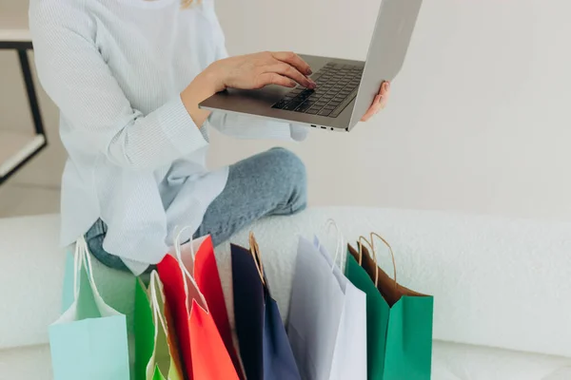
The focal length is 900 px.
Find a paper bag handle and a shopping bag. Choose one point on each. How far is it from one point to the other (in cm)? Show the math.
Paper bag handle: at (185, 268), depth: about 141.1 cm
Shopping bag: at (211, 288), depth: about 152.0 cm
Difference in the image plane: about 5.4 cm
Depth difference = 152.0 - 141.1 = 10.9 cm
Straight-line distance = sqrt(difference in the image plane^2 + depth difference^2) = sqrt(5.4^2 + 10.9^2) = 12.2 cm
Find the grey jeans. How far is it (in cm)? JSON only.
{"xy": [238, 199], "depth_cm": 168.7}
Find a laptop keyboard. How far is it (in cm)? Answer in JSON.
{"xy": [324, 91], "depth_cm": 147.4}
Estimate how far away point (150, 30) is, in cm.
158.7
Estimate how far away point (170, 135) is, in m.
1.447
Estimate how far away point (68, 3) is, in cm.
147.0
